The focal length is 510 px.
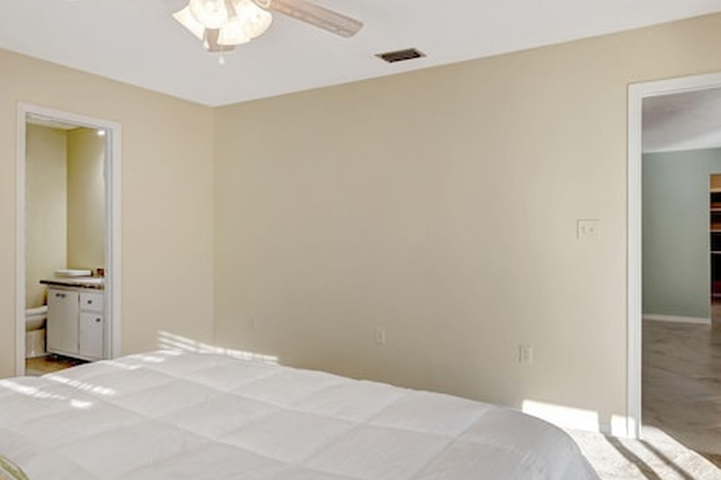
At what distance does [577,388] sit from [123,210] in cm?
380

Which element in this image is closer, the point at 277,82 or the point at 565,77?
the point at 565,77

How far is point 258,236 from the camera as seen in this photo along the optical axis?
4854mm

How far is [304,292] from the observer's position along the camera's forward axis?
4.56m

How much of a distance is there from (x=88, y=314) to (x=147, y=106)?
6.59 feet

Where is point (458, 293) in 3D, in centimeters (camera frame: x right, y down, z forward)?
(72, 40, 376)

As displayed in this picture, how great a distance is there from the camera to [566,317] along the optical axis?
3318mm

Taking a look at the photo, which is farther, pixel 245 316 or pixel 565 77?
pixel 245 316

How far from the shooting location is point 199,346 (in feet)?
16.5

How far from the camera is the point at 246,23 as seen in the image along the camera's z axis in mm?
2314

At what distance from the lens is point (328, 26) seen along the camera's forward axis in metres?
2.37

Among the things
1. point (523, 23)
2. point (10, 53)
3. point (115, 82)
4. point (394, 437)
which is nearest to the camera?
point (394, 437)

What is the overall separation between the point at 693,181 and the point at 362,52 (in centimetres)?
620

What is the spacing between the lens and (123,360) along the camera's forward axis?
8.20ft

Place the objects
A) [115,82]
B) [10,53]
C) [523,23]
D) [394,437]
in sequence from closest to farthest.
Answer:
1. [394,437]
2. [523,23]
3. [10,53]
4. [115,82]

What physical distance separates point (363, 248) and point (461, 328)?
104 centimetres

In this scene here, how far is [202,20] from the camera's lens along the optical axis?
2220 millimetres

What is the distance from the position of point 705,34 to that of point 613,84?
0.54m

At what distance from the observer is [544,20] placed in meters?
2.97

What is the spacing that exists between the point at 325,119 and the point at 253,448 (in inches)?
130

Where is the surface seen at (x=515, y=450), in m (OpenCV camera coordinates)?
(0.45, 0.61, 1.48)

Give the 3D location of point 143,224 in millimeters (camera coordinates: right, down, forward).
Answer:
(-1901, -134, 4578)

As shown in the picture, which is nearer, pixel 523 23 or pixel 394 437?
pixel 394 437
